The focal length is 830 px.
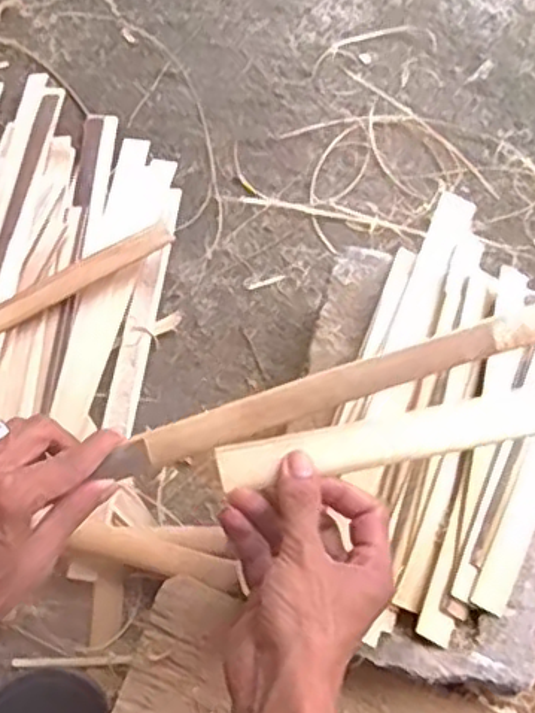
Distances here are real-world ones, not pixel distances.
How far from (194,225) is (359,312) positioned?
0.196 meters

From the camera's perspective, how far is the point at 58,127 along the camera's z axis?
740 mm

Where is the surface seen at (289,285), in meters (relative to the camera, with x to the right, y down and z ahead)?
(0.017, -0.058, 0.720)

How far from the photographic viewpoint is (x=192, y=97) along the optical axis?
0.778 meters

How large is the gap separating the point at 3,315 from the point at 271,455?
0.307m

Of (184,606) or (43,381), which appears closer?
(184,606)

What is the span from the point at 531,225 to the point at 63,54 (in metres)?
0.450

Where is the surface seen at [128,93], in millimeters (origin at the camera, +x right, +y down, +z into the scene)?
(-129, -236, 772)

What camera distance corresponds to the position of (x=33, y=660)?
1.935 feet

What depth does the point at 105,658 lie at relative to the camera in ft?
1.951

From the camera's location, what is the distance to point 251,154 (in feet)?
2.494

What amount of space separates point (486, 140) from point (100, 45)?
14.26 inches

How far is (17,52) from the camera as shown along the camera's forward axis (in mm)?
781

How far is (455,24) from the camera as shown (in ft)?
2.712

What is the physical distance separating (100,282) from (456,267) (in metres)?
0.287

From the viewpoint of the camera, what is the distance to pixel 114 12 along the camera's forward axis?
80.4 centimetres

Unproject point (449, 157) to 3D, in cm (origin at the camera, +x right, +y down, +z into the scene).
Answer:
(15.7, -17.3, 77.2)

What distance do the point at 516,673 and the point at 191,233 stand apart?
0.431 metres

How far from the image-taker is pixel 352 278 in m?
0.622
